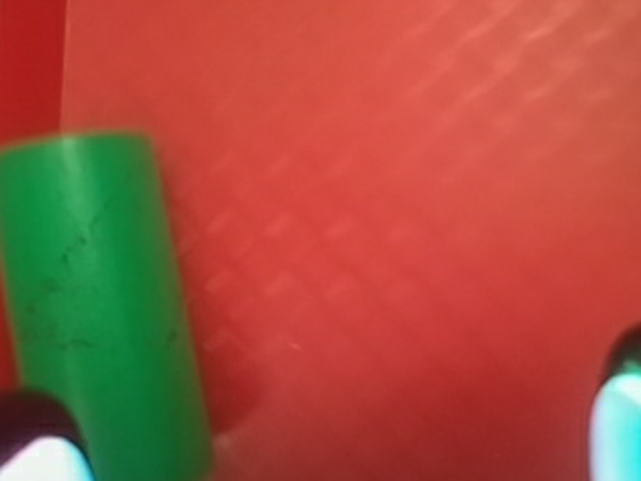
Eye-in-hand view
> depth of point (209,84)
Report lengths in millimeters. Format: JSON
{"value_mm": 132}
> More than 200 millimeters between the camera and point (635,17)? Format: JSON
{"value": false}
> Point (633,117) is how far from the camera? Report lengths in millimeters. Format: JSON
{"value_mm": 124}
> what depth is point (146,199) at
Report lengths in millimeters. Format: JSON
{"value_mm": 116}
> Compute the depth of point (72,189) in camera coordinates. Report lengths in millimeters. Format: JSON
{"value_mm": 109}
